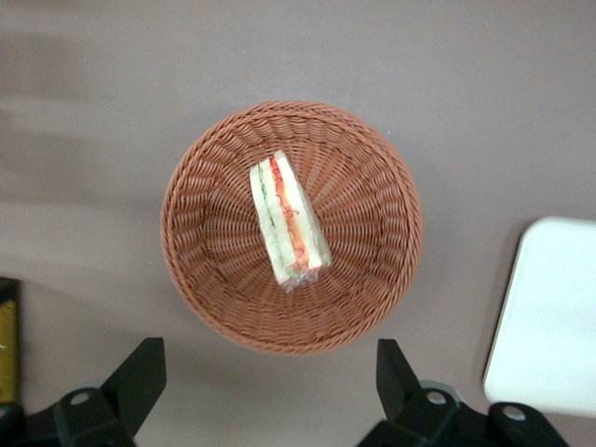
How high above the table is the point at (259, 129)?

3.9 centimetres

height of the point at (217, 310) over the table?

4.5 centimetres

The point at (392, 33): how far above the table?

0.0 centimetres

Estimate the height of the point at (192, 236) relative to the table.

2.8 centimetres

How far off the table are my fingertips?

30.1 centimetres

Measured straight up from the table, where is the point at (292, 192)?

7.9 centimetres

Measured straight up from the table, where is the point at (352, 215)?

1.7 centimetres

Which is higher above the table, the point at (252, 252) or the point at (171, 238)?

The point at (171, 238)

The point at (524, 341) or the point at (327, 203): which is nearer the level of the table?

The point at (524, 341)

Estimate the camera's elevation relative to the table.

44.9 centimetres

